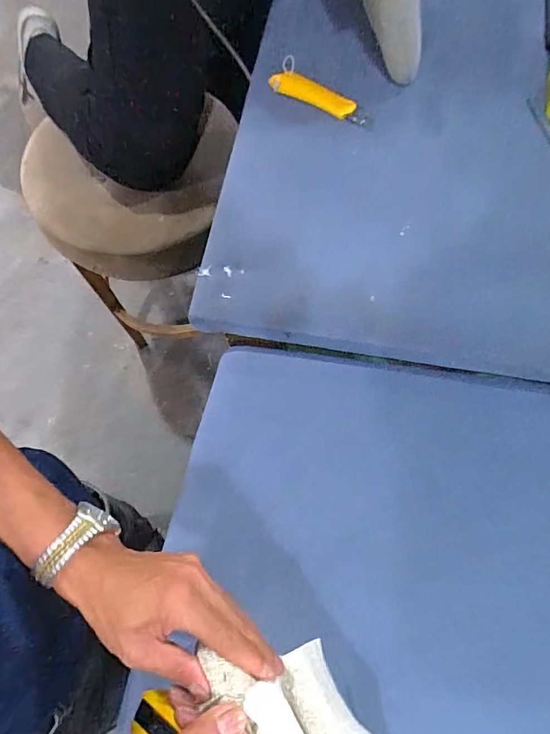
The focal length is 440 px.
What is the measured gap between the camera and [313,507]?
52.3 cm

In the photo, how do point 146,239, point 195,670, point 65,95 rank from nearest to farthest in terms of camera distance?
point 195,670 → point 146,239 → point 65,95

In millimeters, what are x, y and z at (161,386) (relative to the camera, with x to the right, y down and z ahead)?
(-340, 64, 1361)

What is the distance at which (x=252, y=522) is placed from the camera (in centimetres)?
51.6

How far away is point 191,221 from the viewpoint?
0.86 m

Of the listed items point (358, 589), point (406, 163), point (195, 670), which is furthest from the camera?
point (406, 163)

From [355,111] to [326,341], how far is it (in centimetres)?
35.7

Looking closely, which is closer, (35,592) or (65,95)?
(35,592)

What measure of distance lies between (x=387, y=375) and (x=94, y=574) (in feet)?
1.30

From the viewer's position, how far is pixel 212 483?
52.9 centimetres

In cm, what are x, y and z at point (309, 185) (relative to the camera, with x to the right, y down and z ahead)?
(4.9, -24.8, 62.9)

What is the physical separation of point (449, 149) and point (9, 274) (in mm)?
1466

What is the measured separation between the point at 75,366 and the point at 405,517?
1195 millimetres

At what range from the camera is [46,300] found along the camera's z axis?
1.52m

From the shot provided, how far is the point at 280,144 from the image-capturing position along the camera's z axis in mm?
671

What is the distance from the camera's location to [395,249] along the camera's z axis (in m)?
0.60

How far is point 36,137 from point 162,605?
38.02 inches

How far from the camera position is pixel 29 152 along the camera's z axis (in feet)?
3.04

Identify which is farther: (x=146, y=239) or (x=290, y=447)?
(x=146, y=239)

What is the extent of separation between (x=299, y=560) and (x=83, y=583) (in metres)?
0.26

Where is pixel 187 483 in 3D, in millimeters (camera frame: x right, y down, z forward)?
(-104, 141, 527)

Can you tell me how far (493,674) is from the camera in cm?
44.4

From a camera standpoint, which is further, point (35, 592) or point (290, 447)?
point (290, 447)
